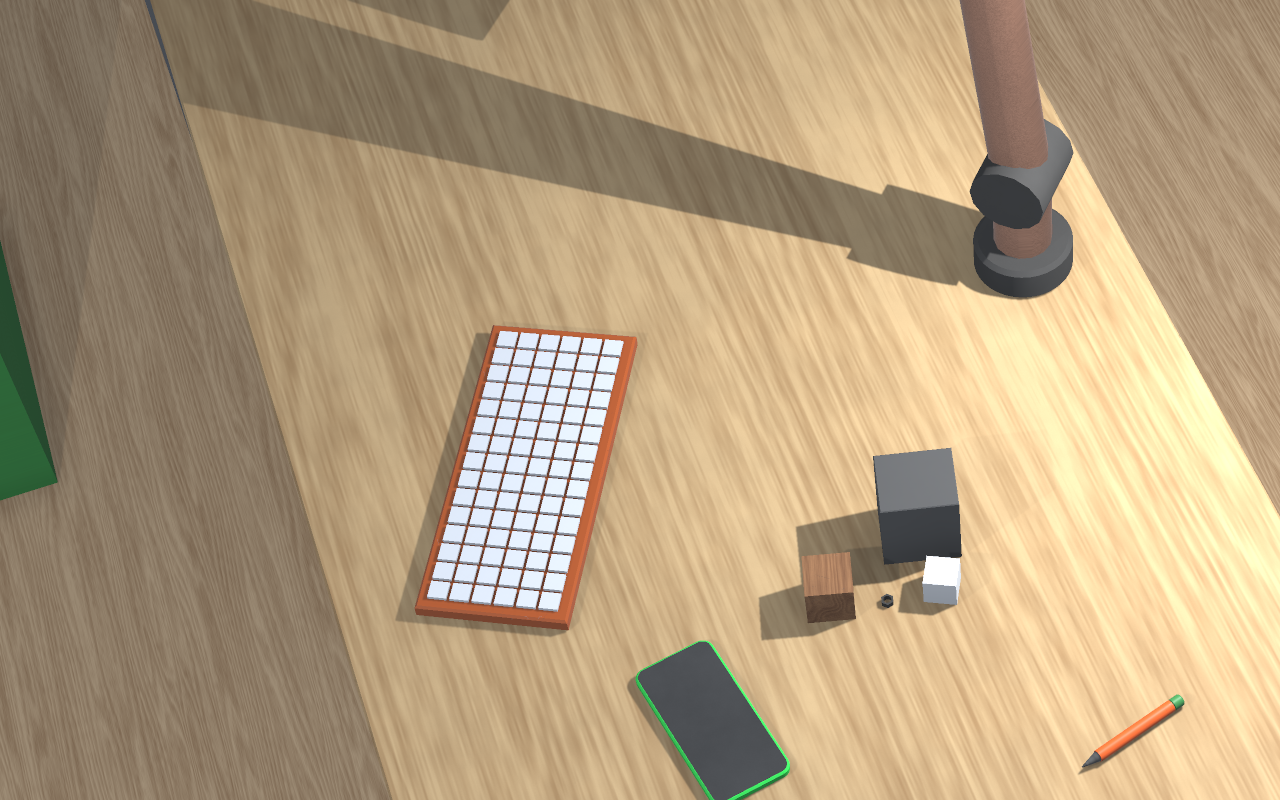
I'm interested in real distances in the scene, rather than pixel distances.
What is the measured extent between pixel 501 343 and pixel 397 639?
0.995ft

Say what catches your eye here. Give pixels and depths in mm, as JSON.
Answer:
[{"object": "block", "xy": [828, 587], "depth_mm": 2466}, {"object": "phone", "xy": [712, 723], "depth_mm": 2437}]

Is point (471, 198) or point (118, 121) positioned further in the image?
point (118, 121)

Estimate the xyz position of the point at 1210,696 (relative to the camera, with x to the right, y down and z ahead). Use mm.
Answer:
(449, 233, 2411)

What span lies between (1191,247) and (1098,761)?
48.03 inches

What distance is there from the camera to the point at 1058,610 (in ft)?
8.119

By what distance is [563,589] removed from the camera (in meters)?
2.524

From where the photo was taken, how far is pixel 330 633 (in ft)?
10.796

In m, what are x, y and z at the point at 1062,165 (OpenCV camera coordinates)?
(0.358, -0.199, 2.595)

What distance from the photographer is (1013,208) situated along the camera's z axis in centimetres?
258.8

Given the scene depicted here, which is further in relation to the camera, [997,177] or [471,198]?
[471,198]

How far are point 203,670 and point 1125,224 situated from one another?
3.804 feet

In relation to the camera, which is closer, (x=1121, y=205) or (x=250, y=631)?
(x=250, y=631)

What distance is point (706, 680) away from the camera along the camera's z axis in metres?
2.462

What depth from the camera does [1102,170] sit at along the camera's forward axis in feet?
11.696

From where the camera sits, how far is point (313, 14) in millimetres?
2986

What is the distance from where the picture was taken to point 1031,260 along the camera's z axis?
8.704ft

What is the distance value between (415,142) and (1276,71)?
4.060 ft
